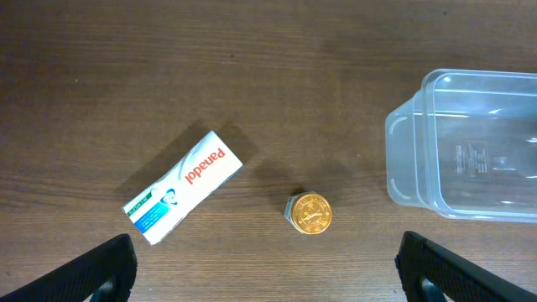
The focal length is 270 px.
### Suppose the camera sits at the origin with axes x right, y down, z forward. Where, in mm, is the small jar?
(37, 56, 262)

